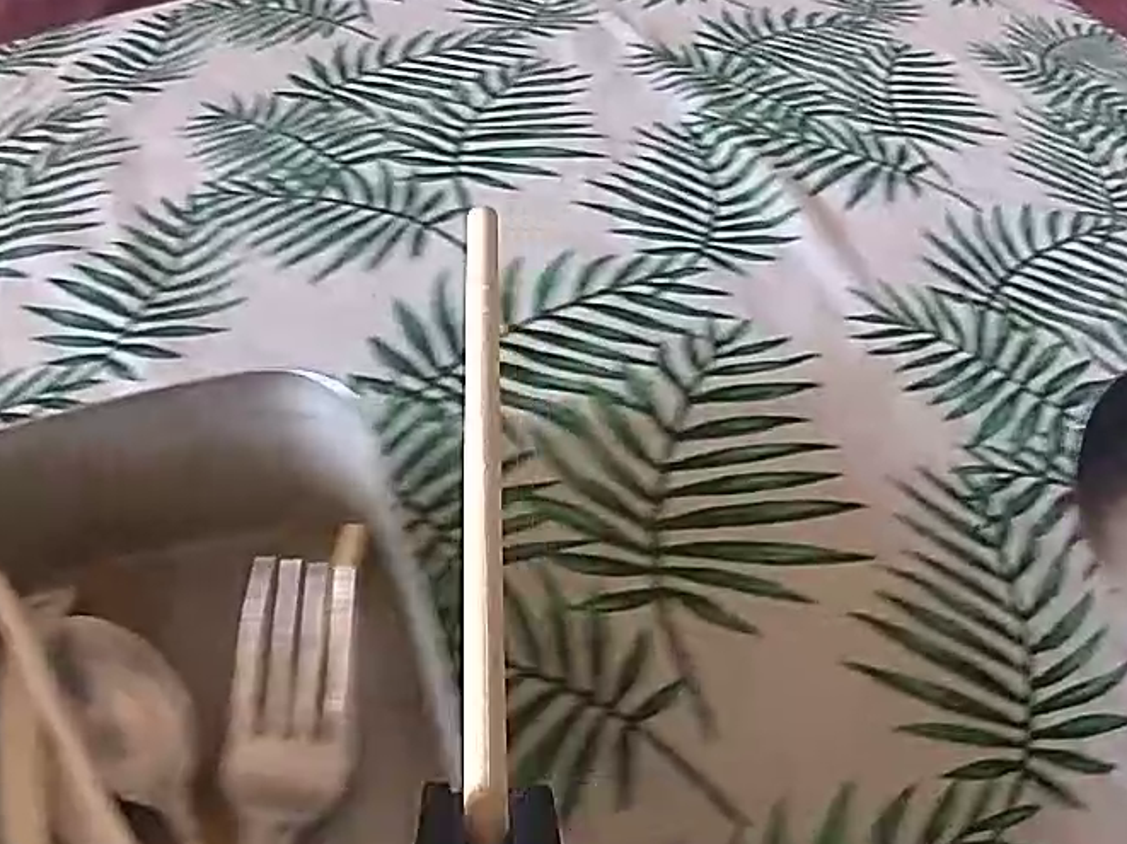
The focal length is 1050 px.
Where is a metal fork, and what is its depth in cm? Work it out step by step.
Position in the image: (285, 763)
Edges: (221, 755), (351, 774)
Size in the image = √((351 - 221)² + (774 - 755)²) = 131 px
Physical size ≈ 2.9 cm
Distance from the camera = focal length × physical size / size in the image = 1050 × 2.9 / 131 = 23.2 cm
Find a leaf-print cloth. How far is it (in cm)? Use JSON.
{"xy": [844, 224], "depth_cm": 36.6}
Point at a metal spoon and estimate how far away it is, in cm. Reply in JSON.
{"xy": [133, 708], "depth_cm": 21.4}
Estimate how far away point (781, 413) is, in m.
0.302
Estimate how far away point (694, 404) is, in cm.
30.0
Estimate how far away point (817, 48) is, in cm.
47.3
